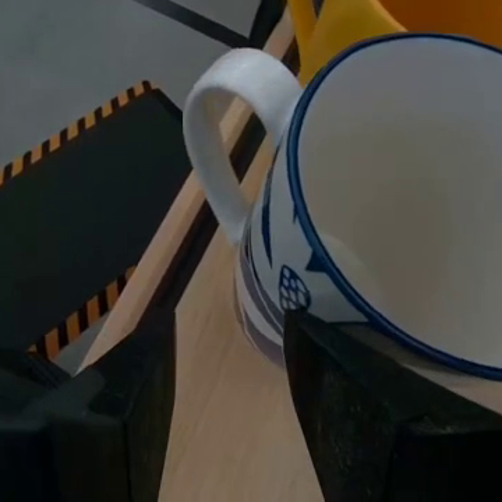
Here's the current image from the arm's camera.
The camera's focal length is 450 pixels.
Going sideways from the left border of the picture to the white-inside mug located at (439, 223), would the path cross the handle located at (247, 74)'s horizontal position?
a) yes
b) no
a
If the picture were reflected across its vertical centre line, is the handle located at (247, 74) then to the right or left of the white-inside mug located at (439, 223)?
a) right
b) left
a
